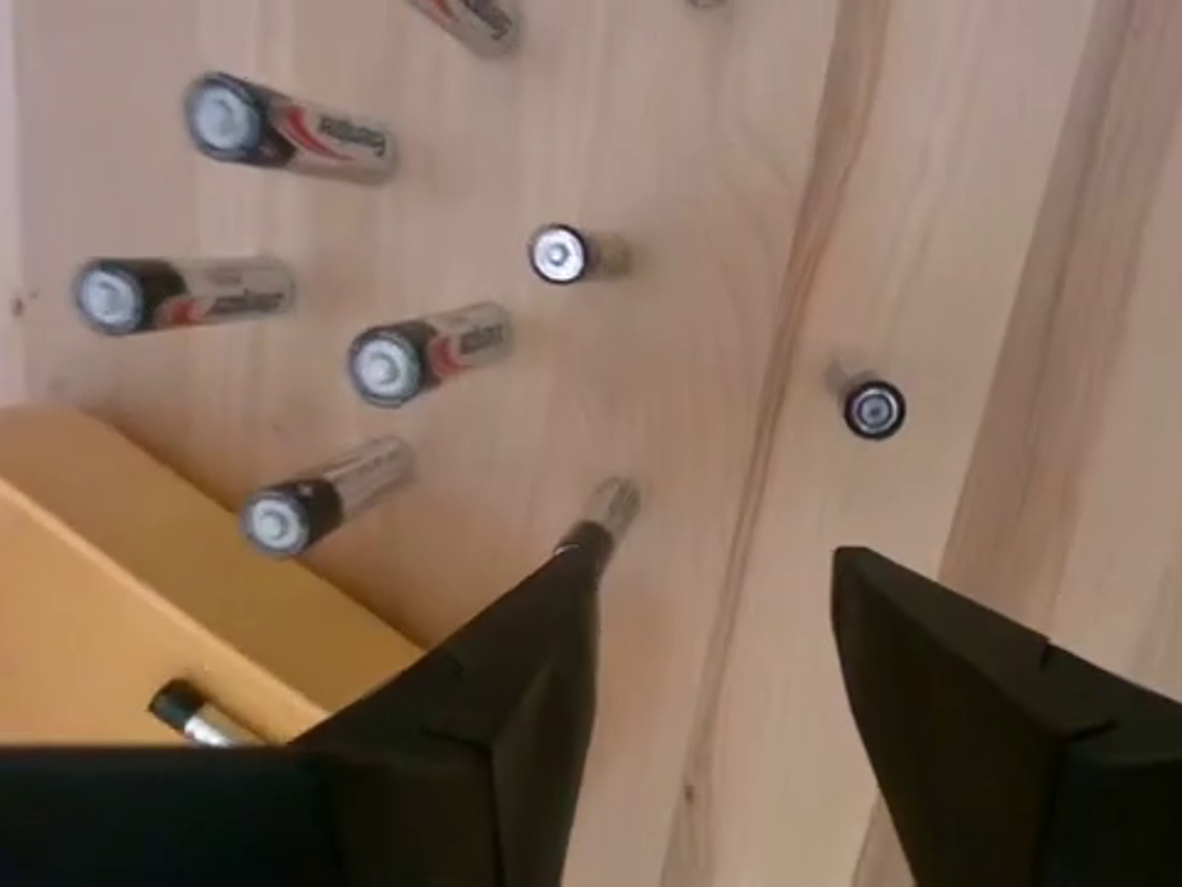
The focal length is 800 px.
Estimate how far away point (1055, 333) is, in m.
0.172
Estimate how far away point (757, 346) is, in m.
0.183
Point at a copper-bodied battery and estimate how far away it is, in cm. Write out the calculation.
Location: (410, 356)
Edge pixels: (423, 319), (438, 386)
Size in the image = sqrt((438 - 423)^2 + (386 - 319)^2) = 69 px
True size ≈ 1.3 cm
Depth = focal length * true size / size in the image = 800 * 1.3 / 69 = 15.1 cm
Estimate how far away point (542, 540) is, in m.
0.201
